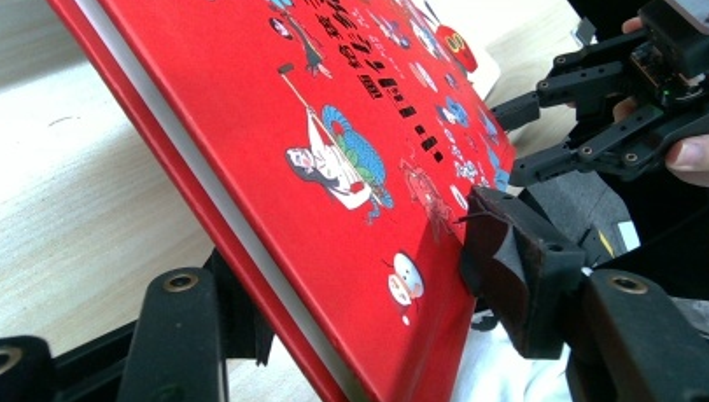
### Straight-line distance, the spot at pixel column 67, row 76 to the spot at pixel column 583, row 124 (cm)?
32.3 centimeters

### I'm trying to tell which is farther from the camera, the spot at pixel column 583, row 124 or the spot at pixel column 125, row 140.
The spot at pixel column 583, row 124

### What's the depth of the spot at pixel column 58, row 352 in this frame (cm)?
13.9 centimeters

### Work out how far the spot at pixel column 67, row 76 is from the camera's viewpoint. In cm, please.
16.7 centimeters

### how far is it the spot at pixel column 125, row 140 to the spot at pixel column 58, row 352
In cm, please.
9.0 centimeters

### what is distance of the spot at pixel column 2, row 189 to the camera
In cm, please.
14.5 centimeters

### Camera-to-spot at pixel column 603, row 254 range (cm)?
126.1 centimeters

